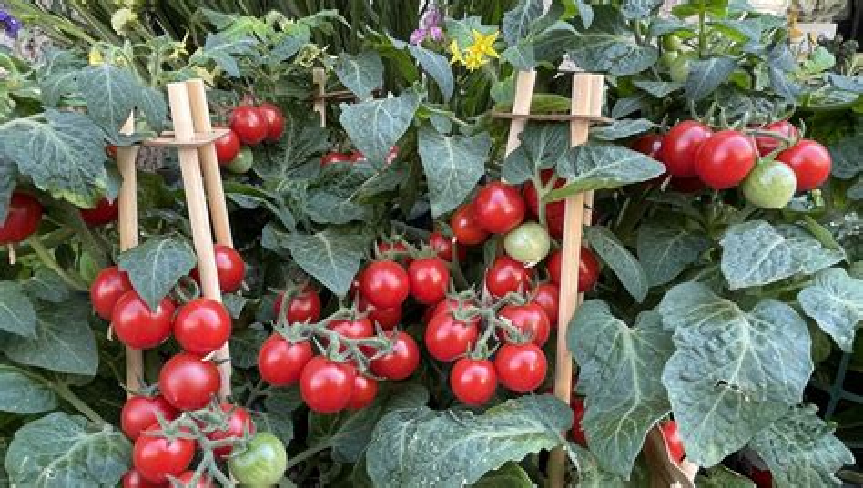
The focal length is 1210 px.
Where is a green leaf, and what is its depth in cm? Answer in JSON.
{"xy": [731, 368], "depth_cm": 57.1}
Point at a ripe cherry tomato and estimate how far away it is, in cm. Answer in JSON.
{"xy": [141, 321], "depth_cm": 57.9}
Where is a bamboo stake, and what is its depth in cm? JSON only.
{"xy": [197, 213], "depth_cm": 60.7}
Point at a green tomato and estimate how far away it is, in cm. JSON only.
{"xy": [771, 184], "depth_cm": 60.7}
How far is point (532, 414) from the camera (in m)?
0.61
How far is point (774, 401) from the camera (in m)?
0.56
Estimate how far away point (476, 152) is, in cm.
62.6
